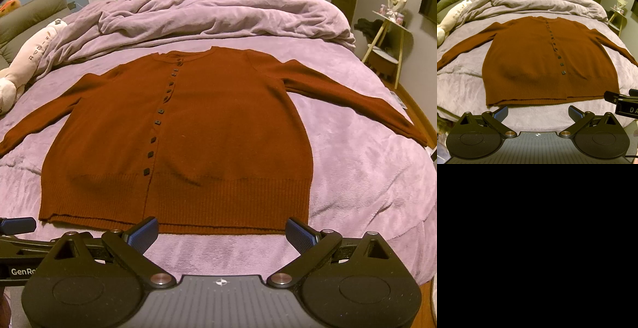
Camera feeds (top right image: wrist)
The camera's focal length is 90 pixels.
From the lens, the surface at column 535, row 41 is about 320mm away.
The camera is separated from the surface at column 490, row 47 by 290mm.
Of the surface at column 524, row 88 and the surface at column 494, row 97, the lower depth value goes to the surface at column 494, row 97.
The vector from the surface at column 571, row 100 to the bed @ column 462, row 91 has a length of 330mm.
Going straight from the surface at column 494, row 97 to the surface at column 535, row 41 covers 242mm.
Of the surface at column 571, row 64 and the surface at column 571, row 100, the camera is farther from the surface at column 571, row 64.
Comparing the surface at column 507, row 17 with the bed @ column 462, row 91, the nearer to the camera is the bed @ column 462, row 91.
